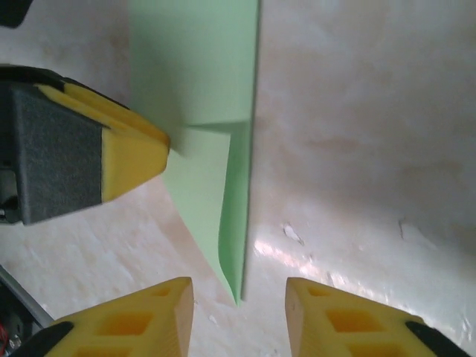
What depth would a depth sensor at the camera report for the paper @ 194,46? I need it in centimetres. 16.1 centimeters
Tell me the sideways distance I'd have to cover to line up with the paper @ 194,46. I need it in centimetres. left: 2.4 centimeters
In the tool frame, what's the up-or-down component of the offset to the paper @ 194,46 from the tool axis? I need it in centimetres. up: 7.0 centimeters
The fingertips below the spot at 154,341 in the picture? no
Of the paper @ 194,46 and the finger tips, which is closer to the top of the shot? the paper @ 194,46
